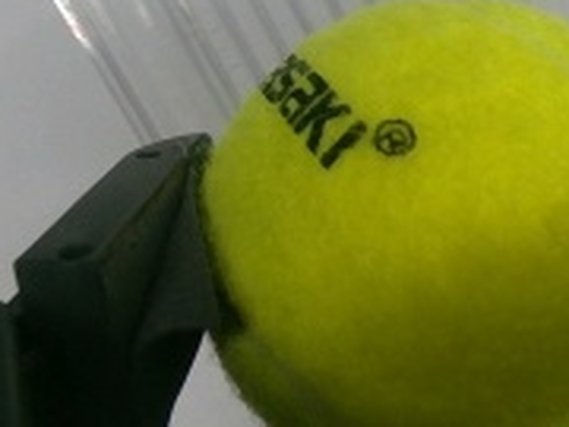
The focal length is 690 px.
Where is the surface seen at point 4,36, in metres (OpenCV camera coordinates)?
(-0.083, -0.054, 0.227)

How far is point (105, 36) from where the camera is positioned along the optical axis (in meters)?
0.223

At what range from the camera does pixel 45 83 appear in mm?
228

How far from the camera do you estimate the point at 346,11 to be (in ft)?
0.694

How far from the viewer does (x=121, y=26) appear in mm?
222

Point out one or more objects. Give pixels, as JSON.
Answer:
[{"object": "tennis ball", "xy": [453, 251]}]

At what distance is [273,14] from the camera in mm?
215

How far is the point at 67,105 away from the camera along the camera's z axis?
0.749 feet

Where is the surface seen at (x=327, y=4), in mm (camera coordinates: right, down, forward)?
(14, -64, 212)

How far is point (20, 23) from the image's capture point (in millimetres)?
226

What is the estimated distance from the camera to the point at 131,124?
8.92 inches
